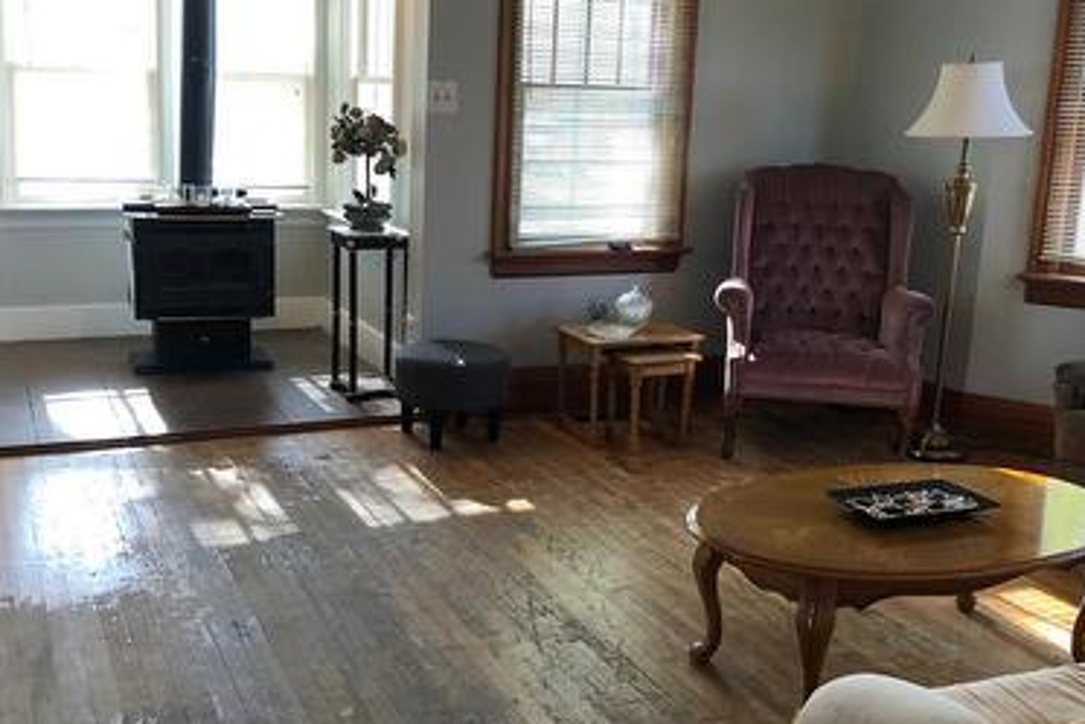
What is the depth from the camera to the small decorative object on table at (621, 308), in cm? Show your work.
Edges: (589, 328), (651, 298)
True size across the view ≈ 28.8 cm
Apparent size = sqrt((651 - 589)^2 + (328 - 298)^2) = 69 px
Focal length ≈ 1160 px
Depth = focal length * true size / apparent size = 1160 * 28.8 / 69 = 484.2 cm
